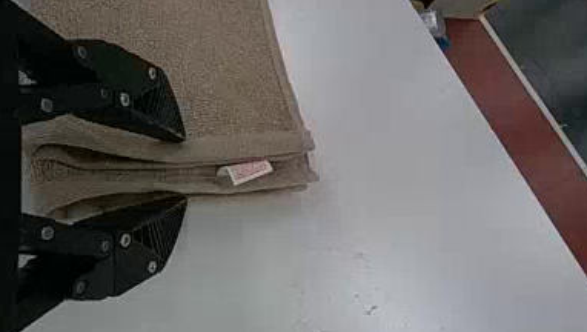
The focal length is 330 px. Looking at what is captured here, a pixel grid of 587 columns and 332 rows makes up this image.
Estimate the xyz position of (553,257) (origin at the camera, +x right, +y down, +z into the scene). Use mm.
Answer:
(273, 96, 341)

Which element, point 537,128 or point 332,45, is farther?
point 537,128

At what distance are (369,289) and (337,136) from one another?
0.126 meters

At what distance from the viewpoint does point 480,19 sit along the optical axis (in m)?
2.568

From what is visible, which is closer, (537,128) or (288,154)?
(288,154)

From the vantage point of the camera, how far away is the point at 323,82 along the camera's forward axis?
12.15 inches

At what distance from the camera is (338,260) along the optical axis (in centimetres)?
23.6

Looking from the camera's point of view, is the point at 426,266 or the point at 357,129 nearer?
the point at 426,266

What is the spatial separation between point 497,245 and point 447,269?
0.077 meters

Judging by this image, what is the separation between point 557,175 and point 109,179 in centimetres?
252.4

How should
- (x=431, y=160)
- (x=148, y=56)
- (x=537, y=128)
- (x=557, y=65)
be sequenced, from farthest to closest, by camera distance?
(x=557, y=65)
(x=537, y=128)
(x=431, y=160)
(x=148, y=56)

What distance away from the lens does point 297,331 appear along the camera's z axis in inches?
7.99

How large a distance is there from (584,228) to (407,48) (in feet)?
7.311

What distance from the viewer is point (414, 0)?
209.9cm

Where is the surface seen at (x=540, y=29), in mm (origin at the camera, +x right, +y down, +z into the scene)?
(2317, -1280, 3068)

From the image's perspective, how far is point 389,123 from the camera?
32.2 cm

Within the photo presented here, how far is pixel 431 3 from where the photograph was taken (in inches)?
81.57

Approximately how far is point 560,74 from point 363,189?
344.5cm

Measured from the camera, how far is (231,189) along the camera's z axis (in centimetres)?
21.6

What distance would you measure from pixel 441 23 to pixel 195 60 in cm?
207.0

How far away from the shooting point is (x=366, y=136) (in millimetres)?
301

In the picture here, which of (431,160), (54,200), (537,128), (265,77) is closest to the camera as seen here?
(54,200)

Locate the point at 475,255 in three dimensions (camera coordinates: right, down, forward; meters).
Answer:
(0.164, 0.081, 0.295)
